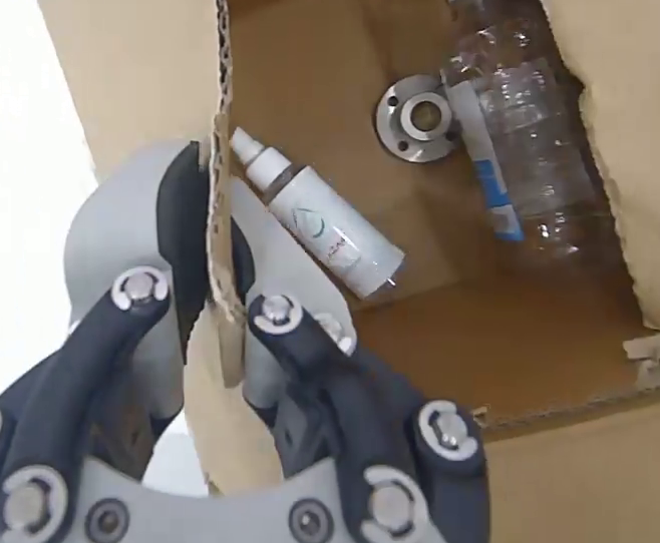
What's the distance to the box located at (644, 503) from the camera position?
18.3 centimetres
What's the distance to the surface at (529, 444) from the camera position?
18.5 centimetres
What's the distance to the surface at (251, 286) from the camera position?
10.3 centimetres
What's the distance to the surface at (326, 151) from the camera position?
33.3 centimetres
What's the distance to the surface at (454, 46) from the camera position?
30.5 centimetres
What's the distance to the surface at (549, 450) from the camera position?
18.5 centimetres
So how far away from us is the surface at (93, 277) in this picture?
9.4 centimetres
